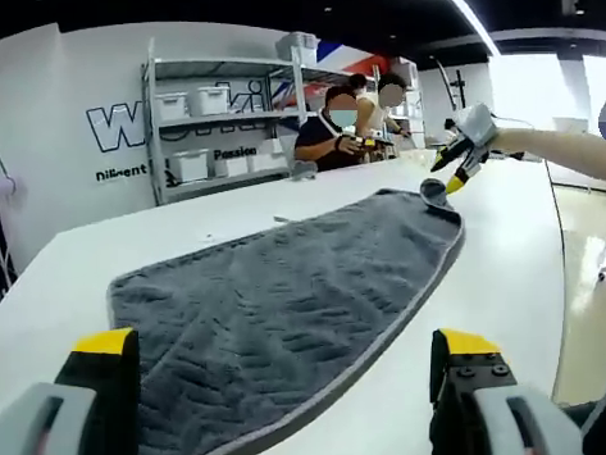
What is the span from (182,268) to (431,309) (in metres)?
0.328

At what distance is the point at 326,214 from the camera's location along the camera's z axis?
1.876ft

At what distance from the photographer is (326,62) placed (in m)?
4.227

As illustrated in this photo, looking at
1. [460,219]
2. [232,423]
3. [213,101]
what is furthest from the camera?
[213,101]

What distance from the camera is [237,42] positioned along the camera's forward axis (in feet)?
9.816

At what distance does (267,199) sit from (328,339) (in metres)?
0.727

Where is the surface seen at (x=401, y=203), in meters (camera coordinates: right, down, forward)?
(0.224, -0.053, 0.587)

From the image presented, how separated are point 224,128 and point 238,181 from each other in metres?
0.823

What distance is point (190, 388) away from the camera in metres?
0.145

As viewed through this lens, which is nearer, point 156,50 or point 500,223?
point 500,223

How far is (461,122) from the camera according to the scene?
0.446 metres

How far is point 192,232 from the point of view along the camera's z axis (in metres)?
0.610

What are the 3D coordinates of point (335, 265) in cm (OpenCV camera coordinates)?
(4.0, 4.9, 34.1)

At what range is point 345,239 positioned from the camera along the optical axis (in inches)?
16.78

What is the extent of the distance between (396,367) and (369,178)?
3.295 feet

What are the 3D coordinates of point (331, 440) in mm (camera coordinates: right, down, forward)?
(18, 131, 128)

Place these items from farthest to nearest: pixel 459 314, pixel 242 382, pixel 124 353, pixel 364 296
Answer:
pixel 364 296
pixel 459 314
pixel 242 382
pixel 124 353

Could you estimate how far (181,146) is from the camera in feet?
9.113

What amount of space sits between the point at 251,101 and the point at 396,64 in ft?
11.695

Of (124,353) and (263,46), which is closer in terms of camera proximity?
(124,353)

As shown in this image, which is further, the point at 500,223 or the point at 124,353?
the point at 500,223

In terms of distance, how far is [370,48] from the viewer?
14.991 feet

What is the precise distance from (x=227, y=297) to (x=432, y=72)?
6.831 metres
